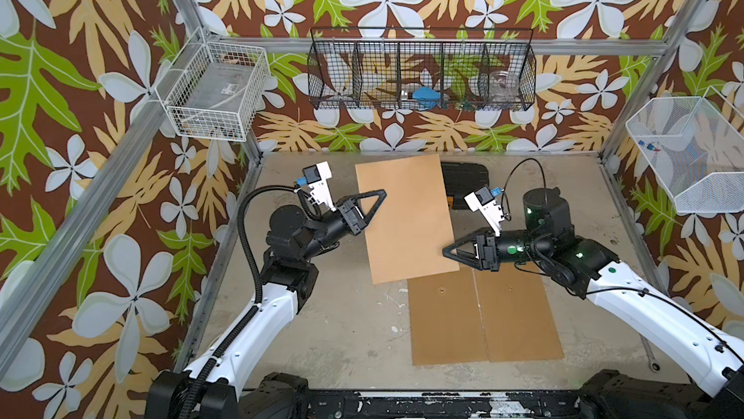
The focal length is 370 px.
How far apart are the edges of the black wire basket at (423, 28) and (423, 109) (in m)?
0.210
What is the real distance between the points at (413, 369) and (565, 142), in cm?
87.8
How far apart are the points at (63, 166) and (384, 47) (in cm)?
68.2
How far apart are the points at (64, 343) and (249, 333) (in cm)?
33.1
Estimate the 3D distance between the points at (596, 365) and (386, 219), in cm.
58.0
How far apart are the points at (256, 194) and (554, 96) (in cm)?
88.1
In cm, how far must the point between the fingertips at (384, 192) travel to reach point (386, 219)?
5.2
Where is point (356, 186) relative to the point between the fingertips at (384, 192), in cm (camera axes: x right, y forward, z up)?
-5.1, -1.3, 1.3
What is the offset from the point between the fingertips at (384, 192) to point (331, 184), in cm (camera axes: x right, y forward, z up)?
-9.3, -4.4, 1.6
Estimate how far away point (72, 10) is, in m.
0.588
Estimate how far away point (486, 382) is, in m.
0.802
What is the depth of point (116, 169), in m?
0.638
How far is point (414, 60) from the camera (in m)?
0.971
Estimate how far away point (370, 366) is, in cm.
82.3
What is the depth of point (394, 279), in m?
0.705
